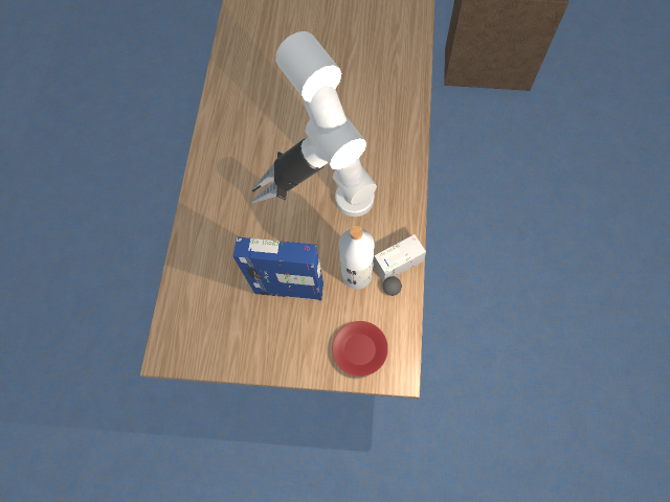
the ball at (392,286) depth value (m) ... 1.54
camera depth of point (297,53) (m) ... 1.03
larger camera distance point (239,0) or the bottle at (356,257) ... point (239,0)
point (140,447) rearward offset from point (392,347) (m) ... 0.53
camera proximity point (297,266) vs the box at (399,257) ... point (297,266)
